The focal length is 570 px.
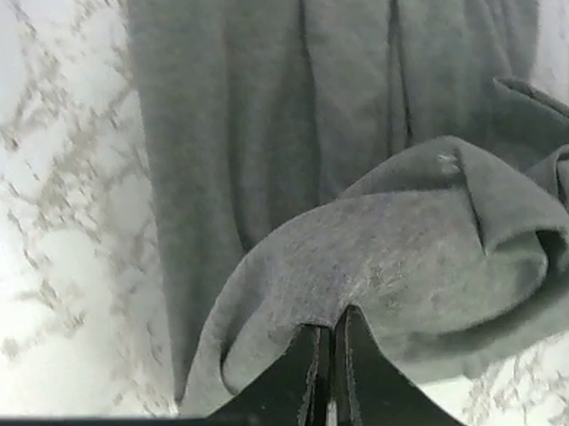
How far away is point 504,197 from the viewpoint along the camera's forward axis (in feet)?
0.581

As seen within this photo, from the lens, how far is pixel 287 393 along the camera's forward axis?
0.283 feet

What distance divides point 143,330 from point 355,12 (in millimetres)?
183

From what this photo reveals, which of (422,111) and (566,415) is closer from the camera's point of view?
(422,111)

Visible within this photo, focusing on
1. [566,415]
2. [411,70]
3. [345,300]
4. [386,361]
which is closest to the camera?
[386,361]

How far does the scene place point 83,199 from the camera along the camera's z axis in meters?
0.261

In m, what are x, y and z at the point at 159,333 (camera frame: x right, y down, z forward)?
(-0.061, 0.060, 0.283)

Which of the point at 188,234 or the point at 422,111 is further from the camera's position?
the point at 422,111

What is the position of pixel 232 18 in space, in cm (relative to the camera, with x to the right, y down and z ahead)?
(-2.3, -8.8, 26.5)

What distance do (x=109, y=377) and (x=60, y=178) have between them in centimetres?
9.8

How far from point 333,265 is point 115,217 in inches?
5.79

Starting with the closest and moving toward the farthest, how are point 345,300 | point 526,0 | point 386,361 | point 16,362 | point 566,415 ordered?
point 386,361 → point 345,300 → point 16,362 → point 526,0 → point 566,415

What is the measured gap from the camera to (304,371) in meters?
0.096

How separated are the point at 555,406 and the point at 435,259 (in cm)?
29.5

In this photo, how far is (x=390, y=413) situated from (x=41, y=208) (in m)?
0.218

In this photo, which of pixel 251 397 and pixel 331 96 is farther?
pixel 331 96

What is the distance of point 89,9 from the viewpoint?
248 mm

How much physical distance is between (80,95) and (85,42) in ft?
0.071

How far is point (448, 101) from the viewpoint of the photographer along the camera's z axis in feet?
0.962

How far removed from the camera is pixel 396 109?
0.939ft

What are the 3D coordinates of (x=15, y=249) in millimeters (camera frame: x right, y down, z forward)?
(-115, 16, 256)

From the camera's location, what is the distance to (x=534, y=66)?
324mm

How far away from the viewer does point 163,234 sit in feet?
0.881
